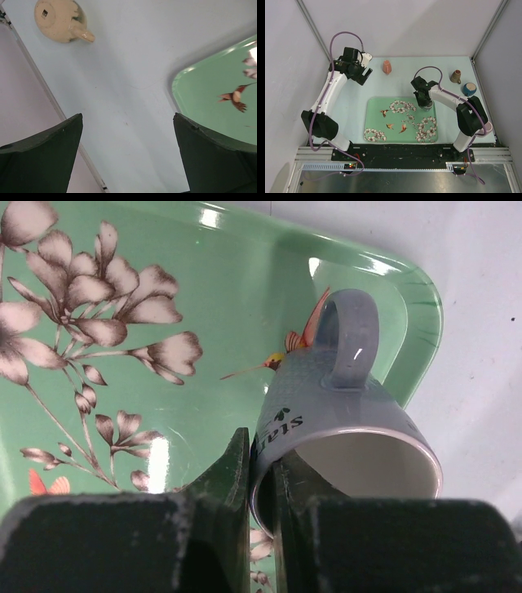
Question: Tell me the distance from the viewpoint to the spot at (181,303).
Answer: The distance from the camera to the spot at (181,303) is 16.1 cm.

Question: distance from camera to the green flowered tray @ (123,413)?
Answer: The depth of the green flowered tray @ (123,413) is 19.1 cm.

Question: depth from camera for the grey mug @ (342,413)
Answer: Relative to the camera, the grey mug @ (342,413) sits at a depth of 10.2 cm.

Question: Tell me if the spot at (430,467) is nearer to the camera than 8.2 cm. Return a boolean.
Answer: false

Question: Range to the spot at (56,356)?
Answer: The camera is separated from the spot at (56,356) by 16.9 cm.

Question: The spot at (453,383) is it farther from camera than the spot at (145,223)? Return a boolean.
Answer: true

Question: which one is more distant the spot at (86,361) or the spot at (193,478)
Answer: From the camera's viewpoint, the farther of the spot at (86,361) and the spot at (193,478) is the spot at (193,478).

